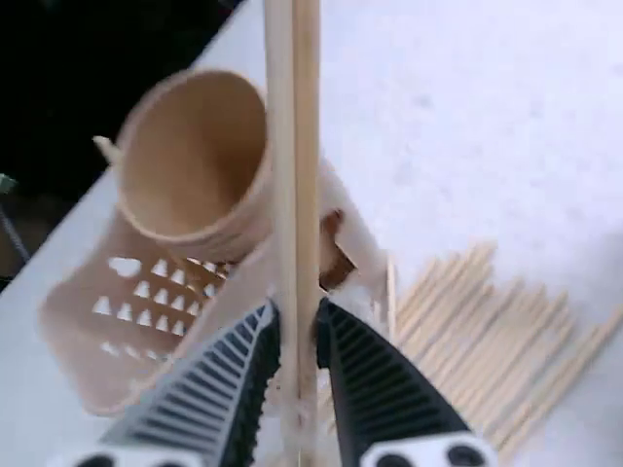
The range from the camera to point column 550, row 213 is 28.6 cm.
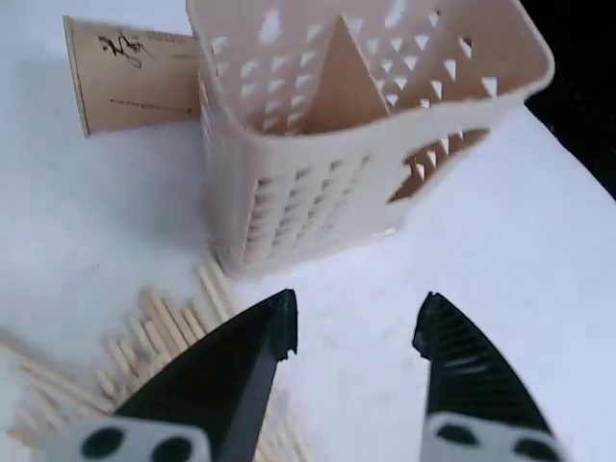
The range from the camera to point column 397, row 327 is 29.5 cm.
